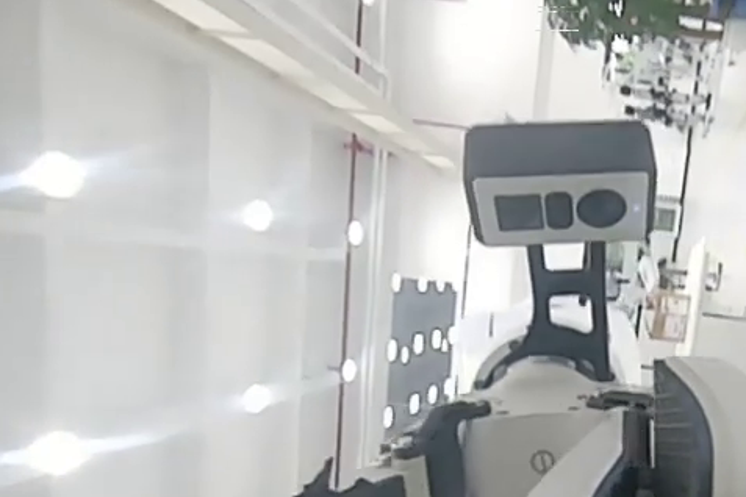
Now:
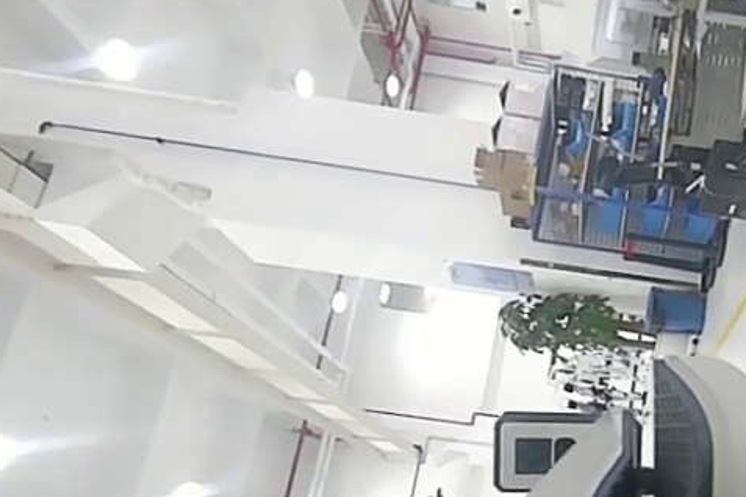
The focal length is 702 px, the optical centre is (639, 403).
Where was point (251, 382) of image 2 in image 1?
[291, 91]
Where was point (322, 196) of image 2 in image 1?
out of view
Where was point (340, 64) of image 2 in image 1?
out of view
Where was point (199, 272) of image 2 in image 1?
out of view
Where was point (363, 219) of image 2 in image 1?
out of view
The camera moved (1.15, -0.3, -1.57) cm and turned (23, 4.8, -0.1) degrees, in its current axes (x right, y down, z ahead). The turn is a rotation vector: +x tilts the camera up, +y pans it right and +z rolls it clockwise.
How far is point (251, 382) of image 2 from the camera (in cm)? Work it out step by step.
Match in image 1: (291, 91)
Lens distortion: small
With the camera's turn undone = (291, 91) rotated by (-23, -4.8, 0.1) degrees = (250, 384)
Shift in y = 384 − 382 = 2 px, too small to triangulate
Depth ≈ 647.1 cm
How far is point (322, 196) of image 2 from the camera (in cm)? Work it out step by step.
Match in image 1: out of view, so can't triangulate
Depth ≈ 517.8 cm
